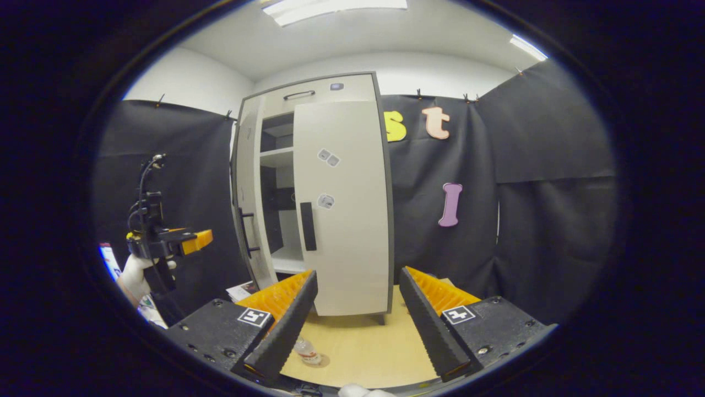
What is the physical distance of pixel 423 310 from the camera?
0.08 metres

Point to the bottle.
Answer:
(306, 350)

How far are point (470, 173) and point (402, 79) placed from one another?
928 millimetres

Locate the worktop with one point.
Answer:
(358, 347)

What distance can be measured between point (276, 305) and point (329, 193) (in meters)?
0.37

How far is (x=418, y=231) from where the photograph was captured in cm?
99.5

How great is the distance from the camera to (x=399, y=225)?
1.02 m

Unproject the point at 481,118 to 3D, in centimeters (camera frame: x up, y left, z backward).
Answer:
(67.3, -90.8, -85.7)

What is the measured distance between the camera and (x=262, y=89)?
1335 mm

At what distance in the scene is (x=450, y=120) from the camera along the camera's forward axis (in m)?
0.93

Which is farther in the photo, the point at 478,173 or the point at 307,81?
the point at 478,173

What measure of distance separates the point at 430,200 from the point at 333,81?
86.2 centimetres

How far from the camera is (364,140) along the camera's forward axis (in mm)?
434

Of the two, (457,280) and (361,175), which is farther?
(457,280)

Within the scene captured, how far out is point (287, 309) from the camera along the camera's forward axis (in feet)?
0.27

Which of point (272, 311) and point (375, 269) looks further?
point (375, 269)

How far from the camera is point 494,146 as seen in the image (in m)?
0.81

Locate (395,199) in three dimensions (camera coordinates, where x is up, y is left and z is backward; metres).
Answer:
(0.020, -0.247, -1.015)

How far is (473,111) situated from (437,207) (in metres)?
0.86
